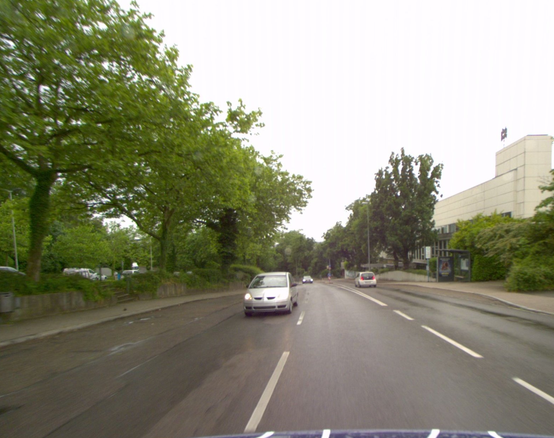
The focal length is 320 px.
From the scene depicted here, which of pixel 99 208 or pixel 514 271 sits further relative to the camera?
pixel 99 208

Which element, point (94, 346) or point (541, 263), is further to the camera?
point (541, 263)

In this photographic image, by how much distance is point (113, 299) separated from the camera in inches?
598

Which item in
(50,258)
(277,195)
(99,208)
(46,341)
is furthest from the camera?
(50,258)

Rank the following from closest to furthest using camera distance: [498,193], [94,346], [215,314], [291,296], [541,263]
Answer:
[94,346] < [291,296] < [215,314] < [541,263] < [498,193]

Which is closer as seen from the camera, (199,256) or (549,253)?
(549,253)

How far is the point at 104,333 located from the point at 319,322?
6.35 m

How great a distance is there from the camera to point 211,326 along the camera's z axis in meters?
10.4

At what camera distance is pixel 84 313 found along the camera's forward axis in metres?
13.3

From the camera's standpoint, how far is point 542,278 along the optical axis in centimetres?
1406

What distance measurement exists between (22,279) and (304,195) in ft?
61.1

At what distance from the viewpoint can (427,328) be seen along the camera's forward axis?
25.4 ft

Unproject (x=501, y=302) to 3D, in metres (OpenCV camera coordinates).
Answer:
(9.49, 3.42, 11.93)

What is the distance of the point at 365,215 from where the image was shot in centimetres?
4423

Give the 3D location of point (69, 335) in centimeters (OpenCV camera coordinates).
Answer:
(-567, 330, 962)

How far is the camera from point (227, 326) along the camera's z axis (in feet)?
33.8

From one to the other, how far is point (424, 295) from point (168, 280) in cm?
1524

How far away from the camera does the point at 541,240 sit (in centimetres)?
1591

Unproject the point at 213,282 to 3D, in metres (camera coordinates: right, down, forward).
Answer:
(-4.63, 4.94, 25.45)

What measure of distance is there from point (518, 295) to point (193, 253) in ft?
225

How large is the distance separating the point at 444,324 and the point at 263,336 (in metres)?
5.03

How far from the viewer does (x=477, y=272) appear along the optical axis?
23.2 metres

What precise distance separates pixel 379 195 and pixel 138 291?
29.9m
